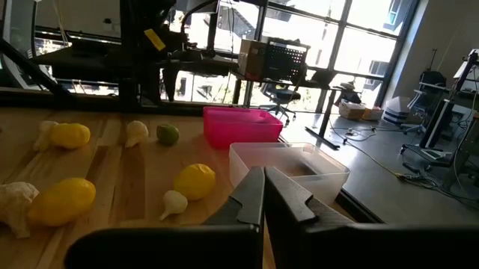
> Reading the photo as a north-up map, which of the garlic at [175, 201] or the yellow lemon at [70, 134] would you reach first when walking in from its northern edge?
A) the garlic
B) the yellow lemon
B
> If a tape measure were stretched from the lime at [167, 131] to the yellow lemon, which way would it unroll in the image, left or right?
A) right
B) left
B
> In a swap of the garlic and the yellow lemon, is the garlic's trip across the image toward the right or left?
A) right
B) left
B
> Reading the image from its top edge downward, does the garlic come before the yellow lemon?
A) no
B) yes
A
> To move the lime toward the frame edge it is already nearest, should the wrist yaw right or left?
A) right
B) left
A
